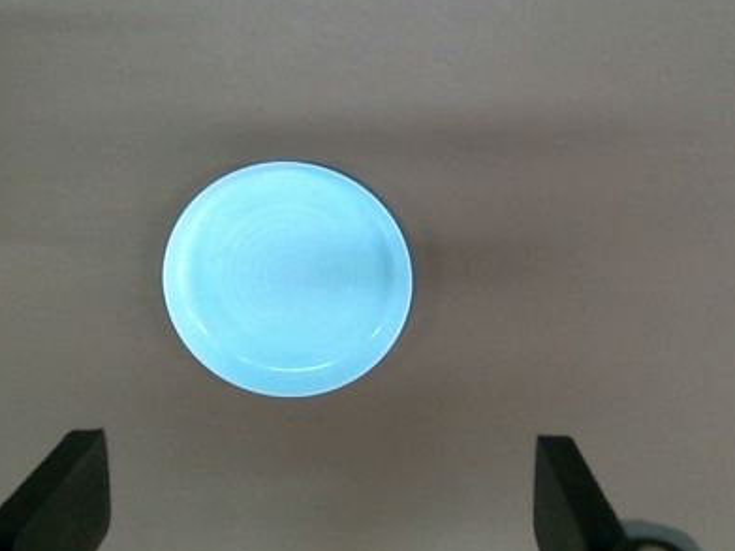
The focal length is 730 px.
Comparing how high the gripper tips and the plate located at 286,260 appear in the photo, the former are lower.
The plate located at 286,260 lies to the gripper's left.
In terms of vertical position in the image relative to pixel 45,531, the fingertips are further up.
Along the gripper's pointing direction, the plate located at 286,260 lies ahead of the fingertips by 15 in.
